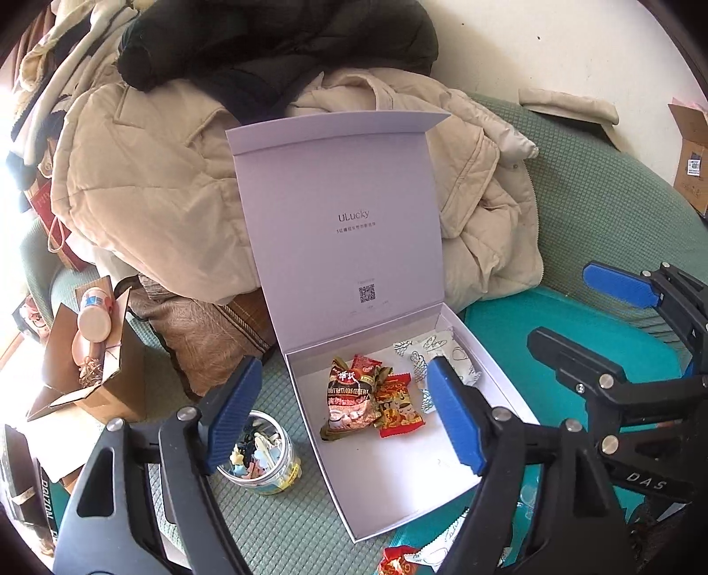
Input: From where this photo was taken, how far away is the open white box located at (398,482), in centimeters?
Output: Roughly 23.0 centimeters
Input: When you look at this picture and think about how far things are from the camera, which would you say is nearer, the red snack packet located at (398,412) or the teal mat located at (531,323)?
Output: The red snack packet
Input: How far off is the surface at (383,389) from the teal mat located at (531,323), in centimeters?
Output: Roughly 29.2 centimeters
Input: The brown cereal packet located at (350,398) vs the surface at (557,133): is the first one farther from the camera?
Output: No
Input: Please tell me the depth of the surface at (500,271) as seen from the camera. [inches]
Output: Roughly 15.9 inches
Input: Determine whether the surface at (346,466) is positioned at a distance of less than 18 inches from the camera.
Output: Yes
